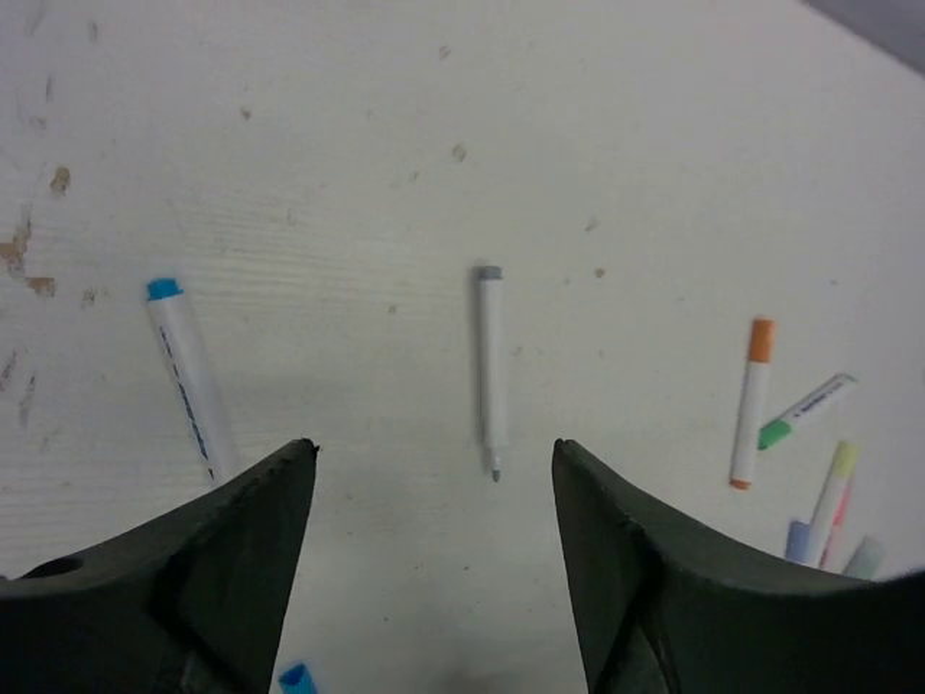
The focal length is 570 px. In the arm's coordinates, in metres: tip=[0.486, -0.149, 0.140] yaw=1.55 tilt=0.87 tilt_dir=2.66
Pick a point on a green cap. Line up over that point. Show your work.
Green cap: at (778, 430)
Going straight down, the gripper lands at: (323, 383)
Gap right in the picture ≈ 0.338 m
Gap up in the picture ≈ -0.057 m
Picture right, in the arm's axes = (cos(yaw), sin(yaw)) = (cos(1.55), sin(1.55)) = (0.021, 1.000)
Picture up, in the arm's axes = (-sin(yaw), cos(yaw)) = (-1.000, 0.021)
Move = gap right · picture right + gap up · picture up = 0.338 · (0.021, 1.000) + (-0.057) · (-1.000, 0.021) = (0.064, 0.337) m
Goal = tip + move = (0.486, -0.149) + (0.064, 0.337) = (0.550, 0.188) m
Distance to move = √(0.064² + 0.337²) = 0.343 m
Lined up to begin with (within 0.02 m)? 0.343 ≥ 0.02, so no
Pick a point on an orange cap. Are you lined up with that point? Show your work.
Orange cap: at (762, 328)
Going straight down, the gripper lands at: (323, 383)
Gap right in the picture ≈ 0.314 m
Gap up in the picture ≈ 0.020 m
Picture right, in the arm's axes = (cos(yaw), sin(yaw)) = (cos(1.55), sin(1.55)) = (0.021, 1.000)
Picture up, in the arm's axes = (-sin(yaw), cos(yaw)) = (-1.000, 0.021)
Move = gap right · picture right + gap up · picture up = 0.314 · (0.021, 1.000) + 0.020 · (-1.000, 0.021) = (-0.013, 0.314) m
Goal = tip + move = (0.486, -0.149) + (-0.013, 0.314) = (0.473, 0.165) m
Distance to move = √((-0.013)² + 0.314²) = 0.314 m
Lined up (within 0.02 m)? 0.314 ≥ 0.02, so no
